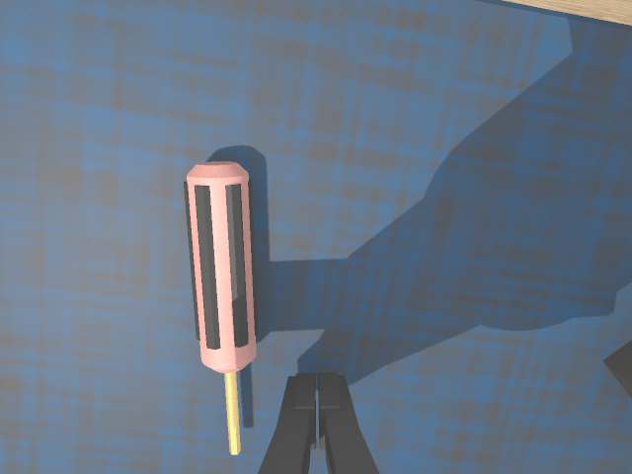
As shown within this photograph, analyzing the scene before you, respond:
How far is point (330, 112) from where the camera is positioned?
12.9 cm

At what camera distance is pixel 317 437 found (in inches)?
6.23

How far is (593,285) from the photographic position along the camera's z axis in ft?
0.48

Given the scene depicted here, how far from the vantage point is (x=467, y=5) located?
0.12 metres

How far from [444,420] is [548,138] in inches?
4.02

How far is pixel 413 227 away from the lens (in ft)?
0.46

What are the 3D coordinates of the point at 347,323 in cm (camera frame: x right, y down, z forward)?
(1.0, 2.9, 14.7)

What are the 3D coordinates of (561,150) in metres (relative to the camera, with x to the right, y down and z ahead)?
(0.076, -0.027, 0.135)

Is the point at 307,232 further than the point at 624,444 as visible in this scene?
No

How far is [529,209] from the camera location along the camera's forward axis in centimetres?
14.0

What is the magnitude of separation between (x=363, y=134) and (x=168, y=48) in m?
0.06

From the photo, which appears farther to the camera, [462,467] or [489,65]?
[462,467]

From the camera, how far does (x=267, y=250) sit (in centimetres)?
13.9

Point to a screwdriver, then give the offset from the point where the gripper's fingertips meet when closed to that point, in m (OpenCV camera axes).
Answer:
(223,274), offset (-0.026, -0.040, -0.022)

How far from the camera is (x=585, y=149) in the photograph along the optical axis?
13.6 cm

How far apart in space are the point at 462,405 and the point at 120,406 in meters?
0.12

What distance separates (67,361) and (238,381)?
2.22 inches

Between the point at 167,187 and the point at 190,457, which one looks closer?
the point at 167,187
